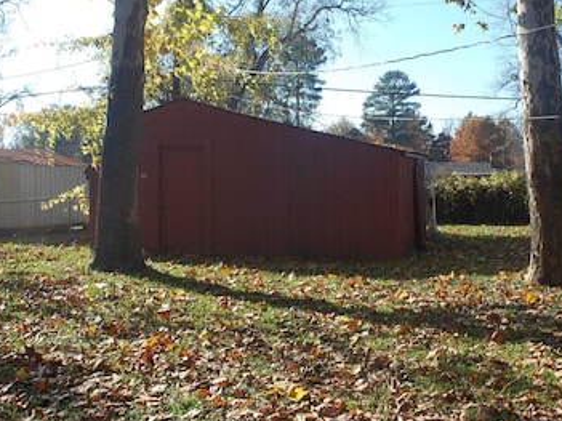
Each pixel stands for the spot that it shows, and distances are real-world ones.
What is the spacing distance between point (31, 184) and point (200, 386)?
20.4 m

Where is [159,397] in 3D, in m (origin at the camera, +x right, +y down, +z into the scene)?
(-0.83, 1.28, 5.05)

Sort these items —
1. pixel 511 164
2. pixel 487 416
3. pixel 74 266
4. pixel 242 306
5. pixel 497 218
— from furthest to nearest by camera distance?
1. pixel 511 164
2. pixel 497 218
3. pixel 74 266
4. pixel 242 306
5. pixel 487 416

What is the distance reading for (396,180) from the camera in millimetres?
14065

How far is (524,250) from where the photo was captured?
15.1 metres

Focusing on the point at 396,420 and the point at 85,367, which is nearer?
the point at 396,420

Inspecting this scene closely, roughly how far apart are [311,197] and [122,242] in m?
4.80

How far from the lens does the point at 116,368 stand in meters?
5.72

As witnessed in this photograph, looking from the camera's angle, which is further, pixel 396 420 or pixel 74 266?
pixel 74 266

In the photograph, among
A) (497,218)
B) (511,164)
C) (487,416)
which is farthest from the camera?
(511,164)

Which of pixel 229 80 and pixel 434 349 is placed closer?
pixel 434 349

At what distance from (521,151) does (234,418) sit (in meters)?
58.9

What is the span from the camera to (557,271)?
8.90m

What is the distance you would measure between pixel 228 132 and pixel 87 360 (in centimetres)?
943

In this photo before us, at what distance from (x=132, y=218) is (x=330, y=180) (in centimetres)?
483

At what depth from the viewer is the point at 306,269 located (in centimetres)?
1229

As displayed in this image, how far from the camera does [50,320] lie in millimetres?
7420

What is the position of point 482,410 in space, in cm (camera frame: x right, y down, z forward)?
(125, 124, 444)

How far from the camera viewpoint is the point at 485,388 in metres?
4.92

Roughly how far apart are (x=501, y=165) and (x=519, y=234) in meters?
42.5

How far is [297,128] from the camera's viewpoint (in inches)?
572

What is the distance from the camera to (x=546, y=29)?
28.9ft

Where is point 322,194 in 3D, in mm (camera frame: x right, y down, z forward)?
(842, -324, 14442)
